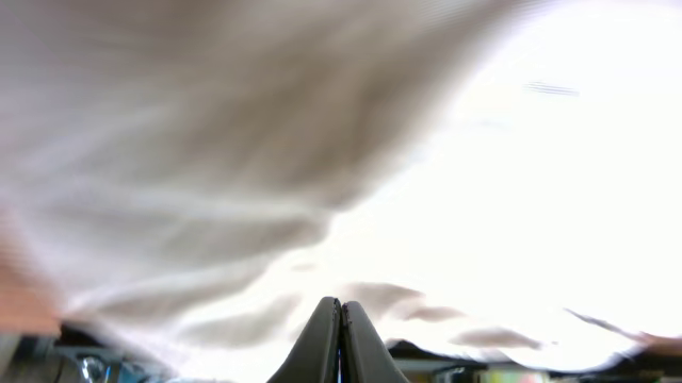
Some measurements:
What's the spatial distance between the point at column 148, row 122 and the point at column 200, row 93, in mm? They're about 22 mm apart.
The point at column 110, row 90 — depth, in mm? It's 97 mm away.
Check the photo: how much farther is the point at column 33, row 51 than the point at column 305, row 348, in mm? Estimated 23 mm.
Give me the depth of the point at column 440, row 31. (Unit: mm) Its depth is about 87 mm.
How distant is the point at column 440, row 31 from the point at column 110, row 90, in mm? I'd say 92 mm.
How much distance separates the camera from the point at column 200, row 93, in mm? Roughly 98 mm from the viewpoint.
